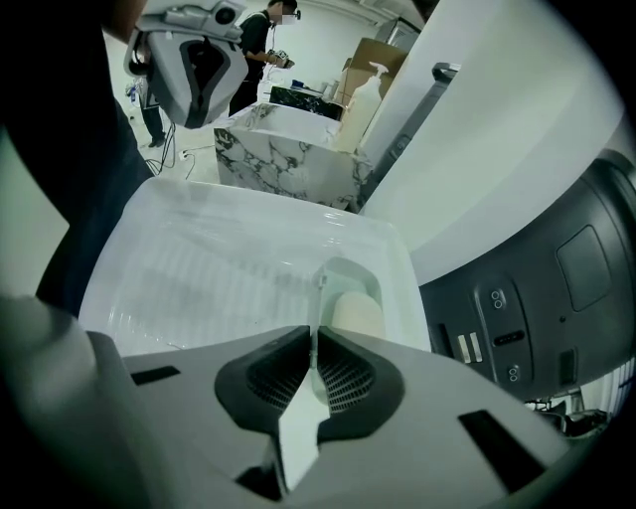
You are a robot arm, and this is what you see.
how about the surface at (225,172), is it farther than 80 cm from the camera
nope
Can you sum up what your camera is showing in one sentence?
My gripper is holding a thin, pale object over a white basin, with a second gripper, a pump bottle and a person in the background.
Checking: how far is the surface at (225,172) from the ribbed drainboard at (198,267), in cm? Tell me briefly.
That's roughly 37.5 cm.
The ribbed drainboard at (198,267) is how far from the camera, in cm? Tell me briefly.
Its depth is about 16.8 cm.
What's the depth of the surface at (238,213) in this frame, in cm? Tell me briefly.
19.2 cm, roughly.
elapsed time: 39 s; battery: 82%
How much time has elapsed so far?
39 seconds
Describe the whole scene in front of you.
I'm looking down past my grey and black gripper at a glossy white basin with ridges on its surface and a rounded, cream-colored object inside a translucent container. Beyond it are a marble-patterned box-like unit, a white pump bottle and a cardboard box, with another gripper at the upper left. A person in dark clothes stands in the bright room behind, and a large dark panel is on the right.
